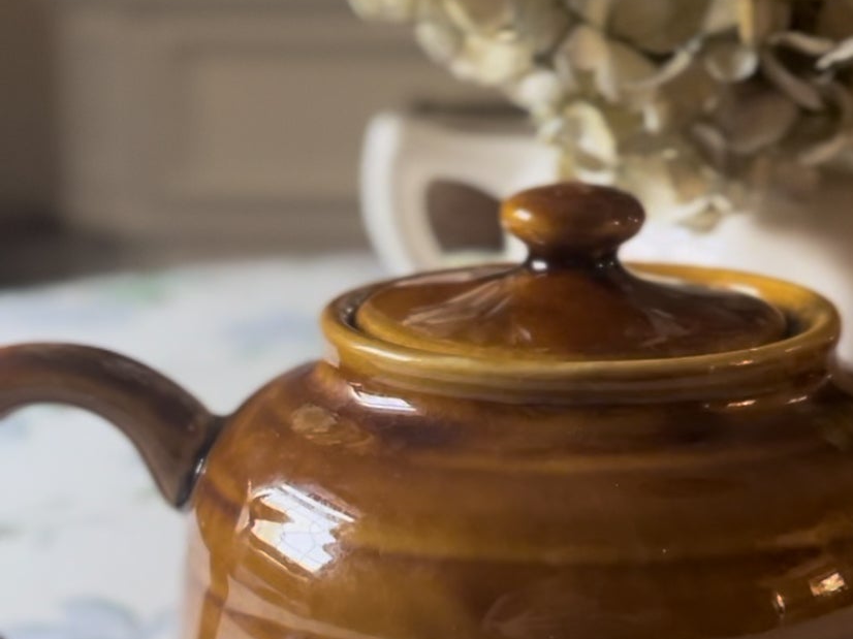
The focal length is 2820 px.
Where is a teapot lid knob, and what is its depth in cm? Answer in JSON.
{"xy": [571, 223], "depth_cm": 54.5}
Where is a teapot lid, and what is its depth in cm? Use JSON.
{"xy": [569, 297], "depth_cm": 53.6}
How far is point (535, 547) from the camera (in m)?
0.49
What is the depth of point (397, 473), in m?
0.51
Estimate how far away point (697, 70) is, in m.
0.64
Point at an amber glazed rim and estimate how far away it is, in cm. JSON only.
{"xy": [598, 371], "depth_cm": 50.4}
